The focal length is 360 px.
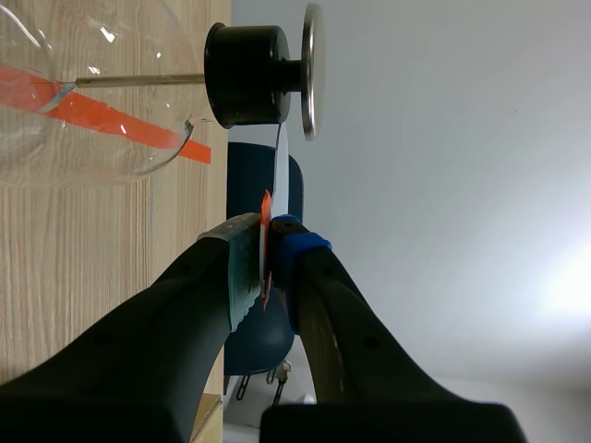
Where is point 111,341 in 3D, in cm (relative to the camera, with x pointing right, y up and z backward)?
(-3.3, -2.1, -6.2)

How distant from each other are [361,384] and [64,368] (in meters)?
0.047

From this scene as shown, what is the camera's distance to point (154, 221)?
33.7cm

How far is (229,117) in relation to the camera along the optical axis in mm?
133

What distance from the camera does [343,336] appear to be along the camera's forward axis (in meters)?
0.068

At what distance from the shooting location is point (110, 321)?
6.7 cm

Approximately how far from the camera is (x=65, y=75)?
219 mm

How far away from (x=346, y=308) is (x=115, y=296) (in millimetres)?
265

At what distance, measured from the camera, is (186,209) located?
404 millimetres

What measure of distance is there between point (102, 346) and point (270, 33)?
10.9 cm

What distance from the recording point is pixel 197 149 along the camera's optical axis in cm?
42.3

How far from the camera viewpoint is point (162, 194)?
34.6 cm

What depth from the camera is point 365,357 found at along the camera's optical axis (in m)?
0.063

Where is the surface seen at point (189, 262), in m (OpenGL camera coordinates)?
(-0.028, -0.011, -0.090)

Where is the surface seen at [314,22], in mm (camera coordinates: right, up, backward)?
(4, 64, -117)
